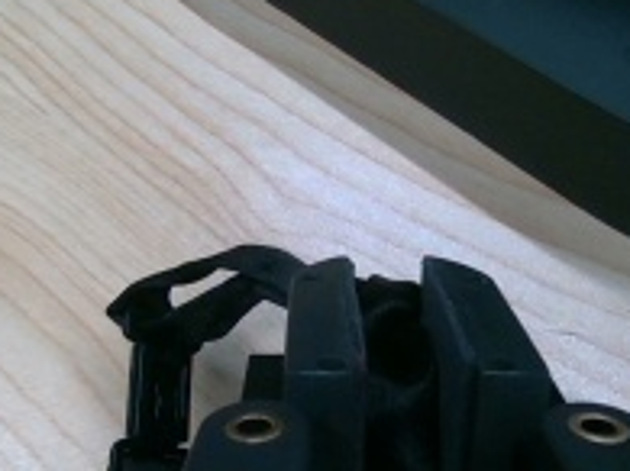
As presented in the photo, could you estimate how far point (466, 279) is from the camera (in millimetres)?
98

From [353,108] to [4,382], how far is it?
0.318 ft

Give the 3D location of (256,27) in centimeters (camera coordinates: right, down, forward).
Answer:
(-1.5, -5.3, 18.3)

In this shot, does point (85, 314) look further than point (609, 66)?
No

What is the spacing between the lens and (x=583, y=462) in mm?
63

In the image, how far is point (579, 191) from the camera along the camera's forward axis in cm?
14.7

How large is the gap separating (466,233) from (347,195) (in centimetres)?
2.7

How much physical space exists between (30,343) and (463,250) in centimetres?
9.1

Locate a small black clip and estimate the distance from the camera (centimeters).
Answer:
(185, 330), 11.8 centimeters

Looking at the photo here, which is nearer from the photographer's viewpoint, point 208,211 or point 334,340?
point 334,340

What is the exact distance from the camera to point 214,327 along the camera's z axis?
0.393 ft

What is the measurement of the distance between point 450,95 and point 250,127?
0.152ft

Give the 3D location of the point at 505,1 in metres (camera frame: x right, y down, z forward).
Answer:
(0.048, -0.059, 0.181)

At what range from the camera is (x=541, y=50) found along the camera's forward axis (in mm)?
172

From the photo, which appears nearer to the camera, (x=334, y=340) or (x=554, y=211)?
(x=334, y=340)

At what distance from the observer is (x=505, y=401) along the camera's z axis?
75 millimetres

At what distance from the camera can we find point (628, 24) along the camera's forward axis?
0.17m

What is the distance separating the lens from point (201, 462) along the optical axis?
0.07 m
